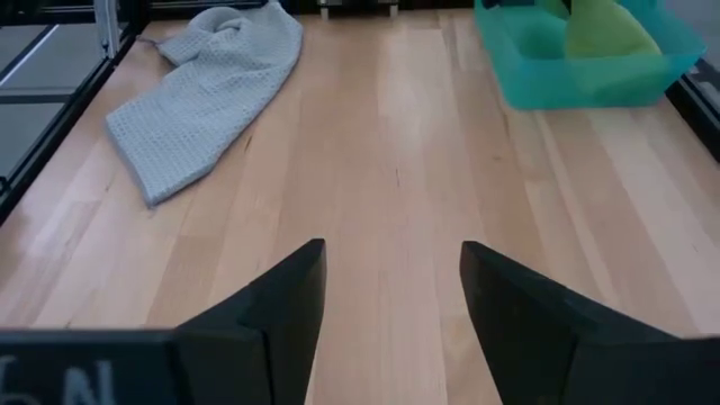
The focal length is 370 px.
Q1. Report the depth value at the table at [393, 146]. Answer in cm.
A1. 39.6 centimetres

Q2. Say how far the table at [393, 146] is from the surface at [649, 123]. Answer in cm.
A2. 28.0 centimetres

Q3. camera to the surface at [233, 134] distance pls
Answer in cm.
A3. 40.8 centimetres

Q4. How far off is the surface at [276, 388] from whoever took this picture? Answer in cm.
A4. 6.5 centimetres

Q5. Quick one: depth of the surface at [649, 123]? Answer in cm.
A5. 39.3 centimetres

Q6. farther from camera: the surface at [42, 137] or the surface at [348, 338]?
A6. the surface at [42, 137]

